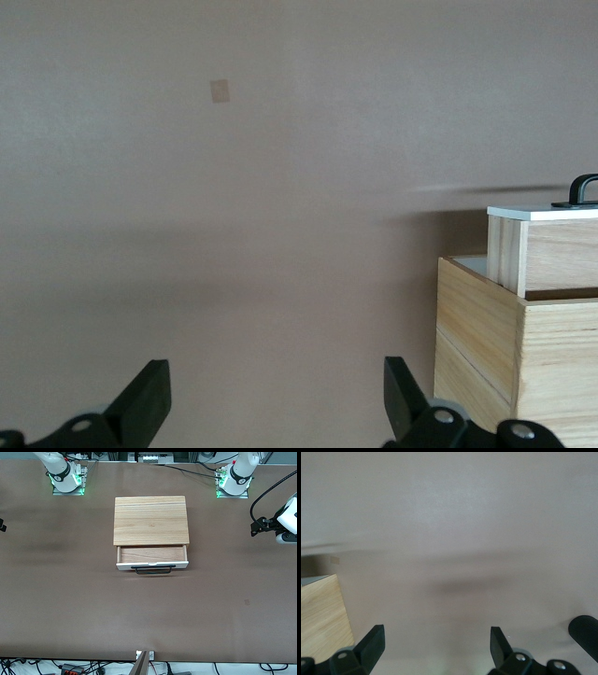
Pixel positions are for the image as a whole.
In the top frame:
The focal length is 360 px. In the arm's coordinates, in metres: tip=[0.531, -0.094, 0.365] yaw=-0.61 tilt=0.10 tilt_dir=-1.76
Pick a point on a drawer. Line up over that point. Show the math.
Drawer: pixel (552, 253)
Spot straight below the gripper: (284, 225)
Gap right in the picture ≈ 0.276 m
Gap up in the picture ≈ -0.007 m
Picture right, in the arm's axes = (cos(yaw), sin(yaw)) = (cos(-0.61), sin(-0.61)) = (0.820, -0.573)
Picture up, in the arm's axes = (-sin(yaw), cos(yaw)) = (0.573, 0.820)
Move = gap right · picture right + gap up · picture up = 0.276 · (0.820, -0.573) + (-0.007) · (0.573, 0.820) = (0.222, -0.164) m
Goal = tip + move = (0.531, -0.094) + (0.222, -0.164) = (0.753, -0.258) m
Length of the move = √(0.222² + (-0.164)²) = 0.276 m
Lined up already (within 0.02 m)? 0.276 ≥ 0.02, so no
